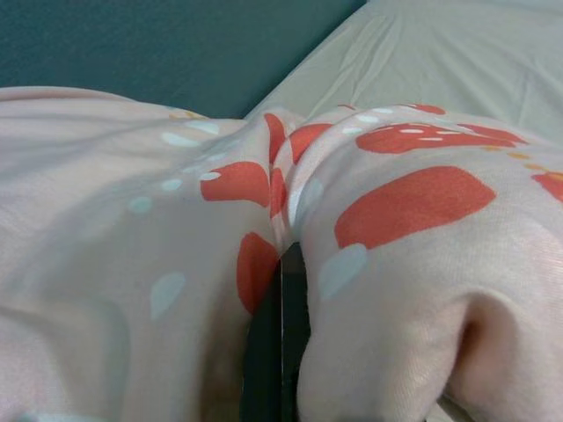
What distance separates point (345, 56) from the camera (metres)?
0.589 m
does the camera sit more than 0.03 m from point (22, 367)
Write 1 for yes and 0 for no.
1
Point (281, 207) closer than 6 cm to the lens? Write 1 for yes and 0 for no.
0
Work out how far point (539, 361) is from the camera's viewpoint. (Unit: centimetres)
5.3 cm
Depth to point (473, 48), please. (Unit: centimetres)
59.7 cm
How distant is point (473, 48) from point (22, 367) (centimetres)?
70.9 cm
